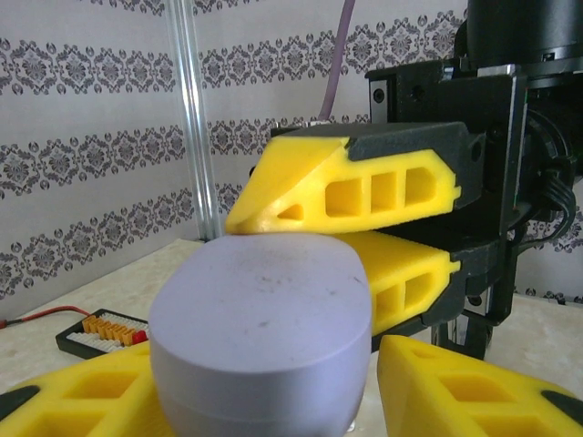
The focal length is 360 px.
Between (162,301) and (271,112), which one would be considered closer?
(162,301)

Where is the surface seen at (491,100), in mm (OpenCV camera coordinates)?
(62, -36, 107)

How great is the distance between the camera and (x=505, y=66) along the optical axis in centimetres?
11.4

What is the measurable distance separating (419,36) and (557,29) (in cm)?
41.7

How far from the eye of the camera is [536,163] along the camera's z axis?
14.4 cm

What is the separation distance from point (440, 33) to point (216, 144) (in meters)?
0.46

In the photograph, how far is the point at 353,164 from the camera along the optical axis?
0.09 metres

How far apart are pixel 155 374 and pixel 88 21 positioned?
66.7cm

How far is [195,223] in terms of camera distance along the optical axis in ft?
2.65

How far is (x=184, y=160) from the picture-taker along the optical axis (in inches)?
29.91

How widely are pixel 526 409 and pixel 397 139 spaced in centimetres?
6.3

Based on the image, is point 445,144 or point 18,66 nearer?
point 445,144

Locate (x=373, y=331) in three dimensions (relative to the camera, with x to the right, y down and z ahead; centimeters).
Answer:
(2.7, 3.4, 10.9)

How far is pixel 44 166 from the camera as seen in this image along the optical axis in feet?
1.72

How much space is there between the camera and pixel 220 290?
64mm

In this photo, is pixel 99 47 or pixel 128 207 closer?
pixel 99 47

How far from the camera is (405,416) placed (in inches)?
2.84
